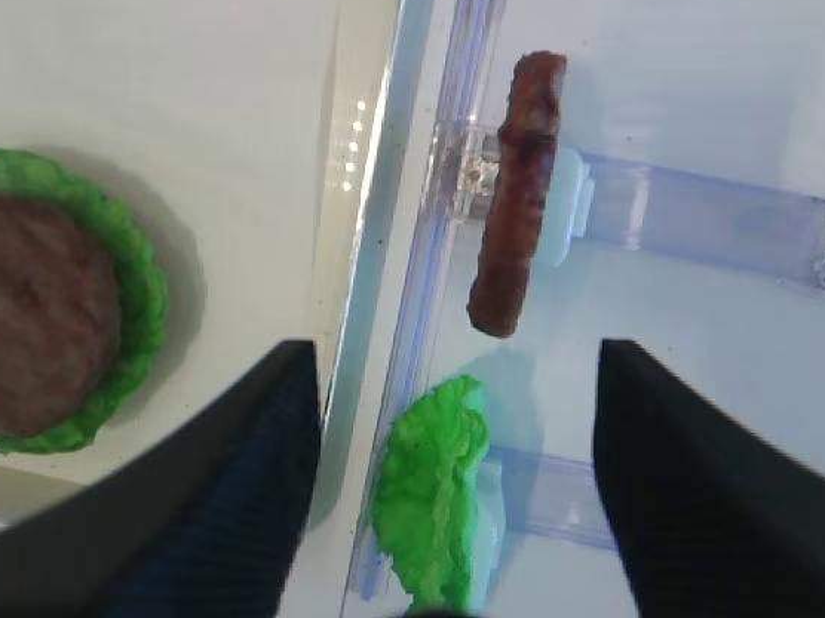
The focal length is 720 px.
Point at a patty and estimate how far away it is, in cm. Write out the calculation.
Location: (49, 310)
Endpoints: (49, 205), (49, 427)
Apparent span = 427 − 205 = 222 px
True span ≈ 8.0 cm
Distance = focal length × true span ÷ apparent span = 720 × 8.0 ÷ 222 = 25.9 cm
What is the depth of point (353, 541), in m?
0.315
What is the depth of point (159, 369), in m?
0.309
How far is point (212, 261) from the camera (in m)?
0.301
